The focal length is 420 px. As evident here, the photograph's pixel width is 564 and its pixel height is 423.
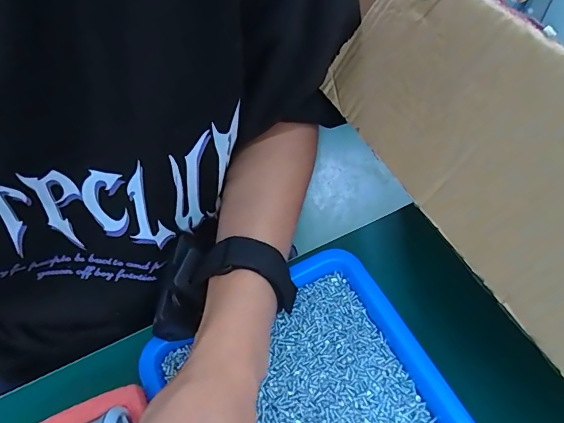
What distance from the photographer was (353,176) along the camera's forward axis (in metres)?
1.297

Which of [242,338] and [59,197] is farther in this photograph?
[59,197]

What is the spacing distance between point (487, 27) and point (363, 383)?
227 millimetres

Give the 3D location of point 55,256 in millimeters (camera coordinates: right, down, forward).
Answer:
(-164, 33, 306)

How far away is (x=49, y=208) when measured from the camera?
0.274 m

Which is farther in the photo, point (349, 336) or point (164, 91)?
point (349, 336)

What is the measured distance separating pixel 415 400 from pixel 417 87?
19.9cm

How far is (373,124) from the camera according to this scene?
275 mm

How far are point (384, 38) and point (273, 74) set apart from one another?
0.077m

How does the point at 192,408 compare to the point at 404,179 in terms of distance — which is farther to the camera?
the point at 404,179

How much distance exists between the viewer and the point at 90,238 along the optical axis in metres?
0.297

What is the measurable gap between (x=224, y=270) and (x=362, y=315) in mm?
113

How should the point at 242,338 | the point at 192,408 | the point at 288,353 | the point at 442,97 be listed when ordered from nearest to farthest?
the point at 192,408
the point at 242,338
the point at 442,97
the point at 288,353

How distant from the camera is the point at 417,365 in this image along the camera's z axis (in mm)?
266

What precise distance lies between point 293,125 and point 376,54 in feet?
0.250

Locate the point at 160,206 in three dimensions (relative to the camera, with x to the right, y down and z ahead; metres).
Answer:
(-0.079, -0.003, 0.275)

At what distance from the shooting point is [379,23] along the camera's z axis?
28.0 cm

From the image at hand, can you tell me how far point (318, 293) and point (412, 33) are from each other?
186mm

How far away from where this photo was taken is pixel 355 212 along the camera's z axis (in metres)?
1.257

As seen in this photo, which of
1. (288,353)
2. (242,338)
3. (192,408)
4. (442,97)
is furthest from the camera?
(288,353)

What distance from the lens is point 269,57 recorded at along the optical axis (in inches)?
9.98

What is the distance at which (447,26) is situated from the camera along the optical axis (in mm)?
241

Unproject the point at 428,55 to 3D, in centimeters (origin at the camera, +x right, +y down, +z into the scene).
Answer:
(8.7, -9.2, 25.0)
